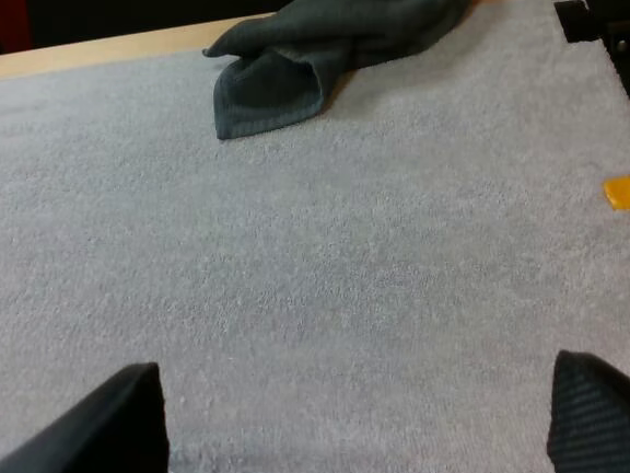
Say the depth of point [13, 365].
Answer: 43.4 centimeters
Estimate depth: point [594, 157].
Answer: 44.9 centimeters
Tell which is farther away: point [130, 1] or point [508, 441].
Answer: point [130, 1]
What's the range from the camera to point [26, 306]?
Answer: 47.4 centimeters
Give the depth of point [468, 364] relative to the camera.
Answer: 35.4 centimeters
Point [198, 395] is less than 20 centimeters from camera, true? True or false?
Answer: false
